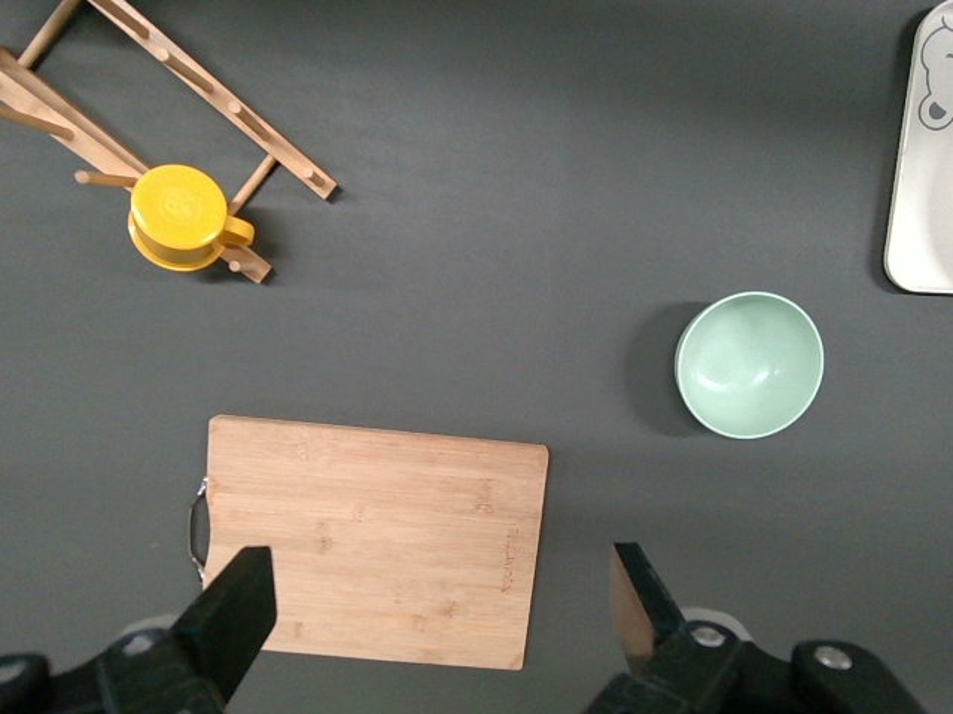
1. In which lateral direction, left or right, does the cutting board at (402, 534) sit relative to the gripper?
Left, I think.
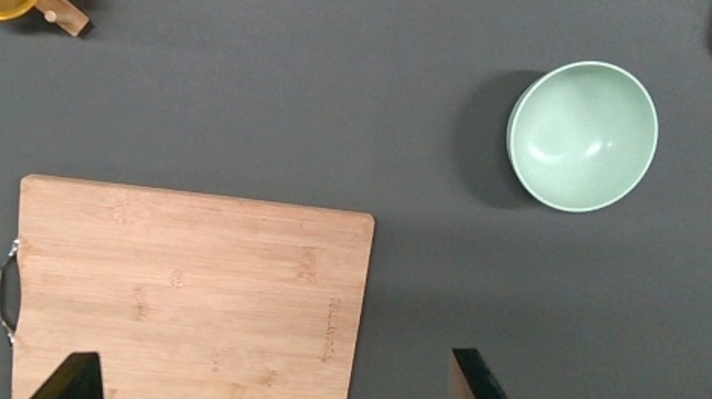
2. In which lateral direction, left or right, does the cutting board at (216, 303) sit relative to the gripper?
Left, I think.
